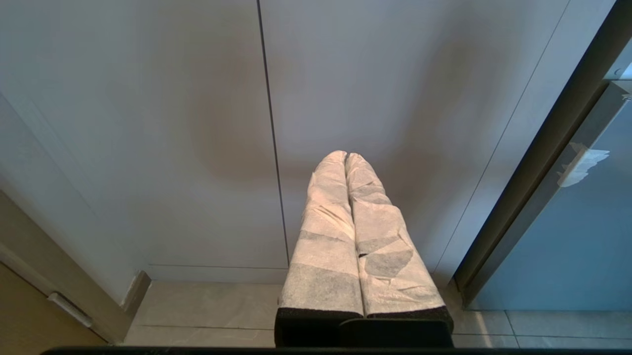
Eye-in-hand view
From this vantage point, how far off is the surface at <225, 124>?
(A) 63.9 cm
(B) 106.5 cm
(A) 63.9 cm

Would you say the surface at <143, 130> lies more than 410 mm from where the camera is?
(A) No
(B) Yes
(B) Yes

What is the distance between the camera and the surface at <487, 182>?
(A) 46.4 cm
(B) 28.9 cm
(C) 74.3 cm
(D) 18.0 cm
(C) 74.3 cm

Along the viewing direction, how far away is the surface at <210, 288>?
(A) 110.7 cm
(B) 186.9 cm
(A) 110.7 cm

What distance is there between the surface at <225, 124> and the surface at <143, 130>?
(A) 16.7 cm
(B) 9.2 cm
(A) 16.7 cm

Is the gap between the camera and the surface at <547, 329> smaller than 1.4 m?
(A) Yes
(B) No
(A) Yes

